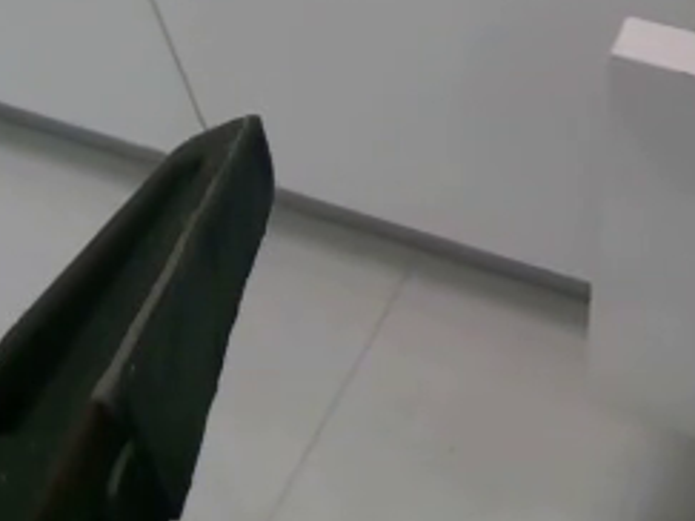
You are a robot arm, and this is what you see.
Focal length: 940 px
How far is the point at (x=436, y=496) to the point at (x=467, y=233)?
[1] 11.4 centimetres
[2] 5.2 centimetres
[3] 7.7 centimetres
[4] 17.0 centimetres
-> [4] 17.0 centimetres
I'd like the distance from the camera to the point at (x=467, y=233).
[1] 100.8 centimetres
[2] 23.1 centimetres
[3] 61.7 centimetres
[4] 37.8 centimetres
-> [3] 61.7 centimetres
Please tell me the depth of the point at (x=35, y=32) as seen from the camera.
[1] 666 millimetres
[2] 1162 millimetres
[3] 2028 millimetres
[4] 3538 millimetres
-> [1] 666 millimetres
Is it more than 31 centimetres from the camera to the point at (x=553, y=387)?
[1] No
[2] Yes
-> [2] Yes
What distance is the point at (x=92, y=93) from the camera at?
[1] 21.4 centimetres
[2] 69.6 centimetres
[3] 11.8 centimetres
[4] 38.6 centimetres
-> [2] 69.6 centimetres
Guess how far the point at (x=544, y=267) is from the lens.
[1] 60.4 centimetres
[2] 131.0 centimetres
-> [1] 60.4 centimetres
